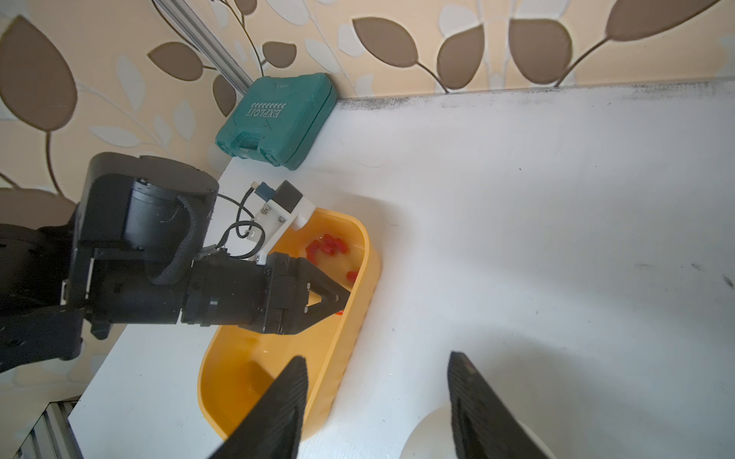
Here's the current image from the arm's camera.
Query: What's the camera depth reading for the spot at [171, 193] (cm)? Answer in a sentence.
Result: The spot at [171, 193] appears at a camera distance of 16.1 centimetres.
Query: What's the camera depth reading for the spot at [103, 130] (cm)? Answer in a sentence.
Result: The spot at [103, 130] appears at a camera distance of 47.6 centimetres.
Query: What's the camera depth reading for the spot at [677, 135] (cm)? Answer in a sentence.
Result: The spot at [677, 135] appears at a camera distance of 26.9 centimetres.
